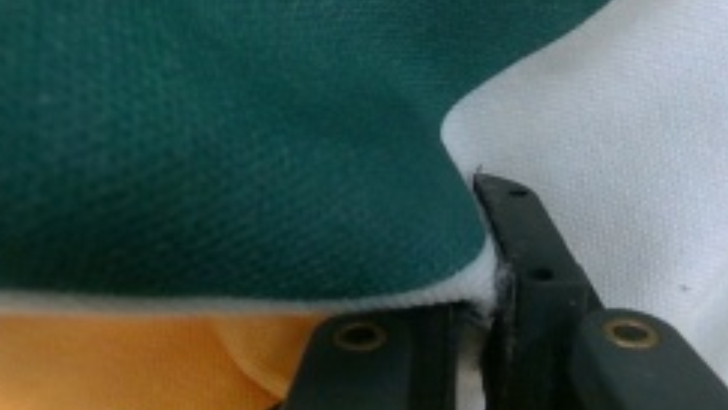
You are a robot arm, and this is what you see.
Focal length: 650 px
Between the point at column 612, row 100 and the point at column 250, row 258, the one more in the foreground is the point at column 250, row 258.
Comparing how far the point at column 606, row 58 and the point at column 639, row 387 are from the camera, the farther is the point at column 606, row 58.
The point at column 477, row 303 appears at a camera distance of 8.6 centimeters.
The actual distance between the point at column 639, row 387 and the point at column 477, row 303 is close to 2.8 centimeters.
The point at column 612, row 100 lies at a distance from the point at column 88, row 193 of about 10.1 centimeters.
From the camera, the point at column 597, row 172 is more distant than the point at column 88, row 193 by 5.3 centimeters.
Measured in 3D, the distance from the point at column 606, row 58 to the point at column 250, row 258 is 9.4 centimeters.
